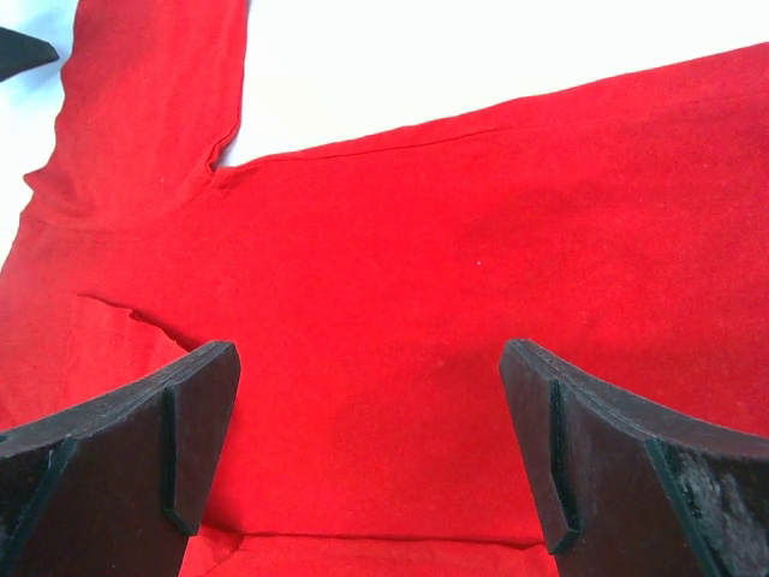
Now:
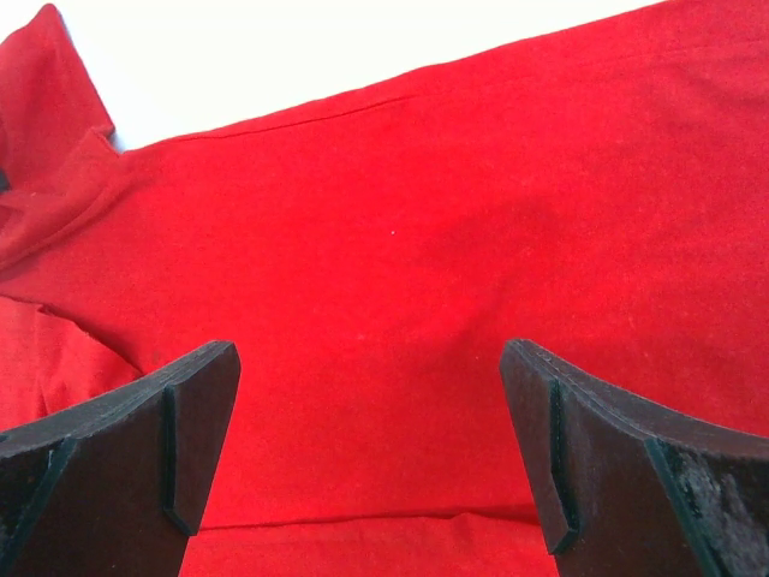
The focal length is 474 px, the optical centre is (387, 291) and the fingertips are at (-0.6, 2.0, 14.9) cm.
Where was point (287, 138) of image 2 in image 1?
[373, 162]
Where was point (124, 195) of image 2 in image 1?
[212, 207]
